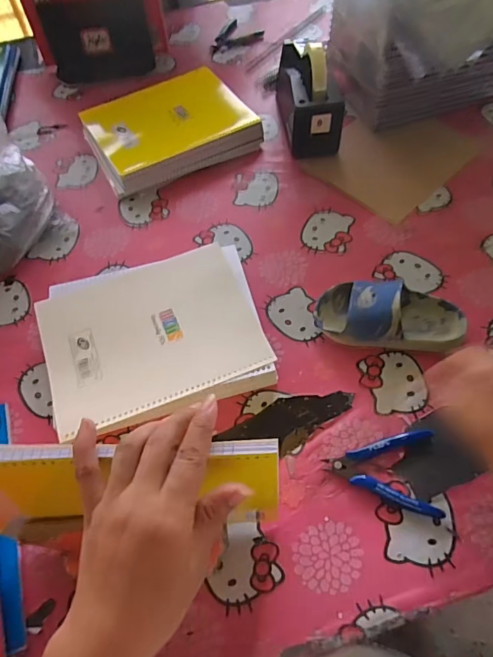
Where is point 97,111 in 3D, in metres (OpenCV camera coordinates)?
(-0.254, -0.369, 0.766)

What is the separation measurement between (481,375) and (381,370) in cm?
13.1

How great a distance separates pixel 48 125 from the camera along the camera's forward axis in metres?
0.827

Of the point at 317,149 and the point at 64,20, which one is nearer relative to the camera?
the point at 317,149

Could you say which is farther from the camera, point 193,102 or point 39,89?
point 39,89

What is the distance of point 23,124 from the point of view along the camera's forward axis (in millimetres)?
830

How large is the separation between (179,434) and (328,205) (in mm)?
505

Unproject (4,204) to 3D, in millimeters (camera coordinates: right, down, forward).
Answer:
(-324, -166, 601)

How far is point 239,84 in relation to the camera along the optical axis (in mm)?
870

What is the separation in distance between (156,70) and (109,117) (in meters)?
0.225

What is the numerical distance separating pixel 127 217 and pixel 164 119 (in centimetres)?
20.6

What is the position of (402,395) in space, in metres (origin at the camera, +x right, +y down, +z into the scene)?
(0.180, 0.077, 0.516)

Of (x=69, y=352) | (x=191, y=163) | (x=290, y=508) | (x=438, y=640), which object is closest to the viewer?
(x=290, y=508)

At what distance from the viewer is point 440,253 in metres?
0.625

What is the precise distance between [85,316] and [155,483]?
0.344 m

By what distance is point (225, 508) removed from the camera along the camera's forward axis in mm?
271

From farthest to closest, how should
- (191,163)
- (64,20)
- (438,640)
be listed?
(438,640) > (64,20) > (191,163)

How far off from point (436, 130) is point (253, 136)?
0.290 meters

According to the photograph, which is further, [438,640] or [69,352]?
[438,640]

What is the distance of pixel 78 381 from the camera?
51.2cm

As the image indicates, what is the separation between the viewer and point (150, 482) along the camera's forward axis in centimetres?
26.2

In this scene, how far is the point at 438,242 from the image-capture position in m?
0.636

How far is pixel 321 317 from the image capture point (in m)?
0.565
